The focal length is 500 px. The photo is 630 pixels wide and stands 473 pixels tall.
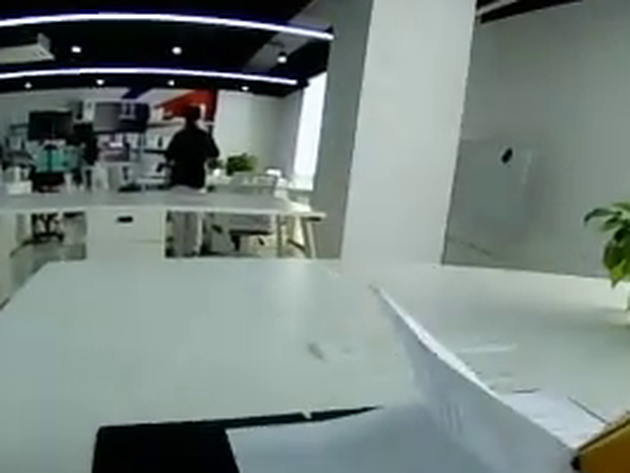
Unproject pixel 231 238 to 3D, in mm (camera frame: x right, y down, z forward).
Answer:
(-756, 6, 4482)

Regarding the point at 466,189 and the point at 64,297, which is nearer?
the point at 64,297

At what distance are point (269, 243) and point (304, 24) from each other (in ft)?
9.050

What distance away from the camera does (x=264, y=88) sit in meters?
6.695

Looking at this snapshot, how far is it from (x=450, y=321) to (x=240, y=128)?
626.3cm

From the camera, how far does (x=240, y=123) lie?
6690 millimetres

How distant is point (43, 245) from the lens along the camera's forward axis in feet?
15.725

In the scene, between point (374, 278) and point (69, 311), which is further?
point (374, 278)

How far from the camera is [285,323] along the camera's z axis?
2.240 feet

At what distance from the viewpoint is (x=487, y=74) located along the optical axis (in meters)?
3.928

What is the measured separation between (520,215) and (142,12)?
4.089 m

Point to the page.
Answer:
(480, 427)

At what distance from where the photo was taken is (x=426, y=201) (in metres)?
3.142

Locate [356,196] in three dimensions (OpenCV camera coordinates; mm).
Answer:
(242, -244, 2982)

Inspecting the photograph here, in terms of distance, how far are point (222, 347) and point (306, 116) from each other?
231.60 inches

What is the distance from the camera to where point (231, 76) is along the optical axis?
267.79 inches

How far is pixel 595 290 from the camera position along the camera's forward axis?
124.3 centimetres

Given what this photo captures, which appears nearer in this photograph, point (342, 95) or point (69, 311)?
point (69, 311)
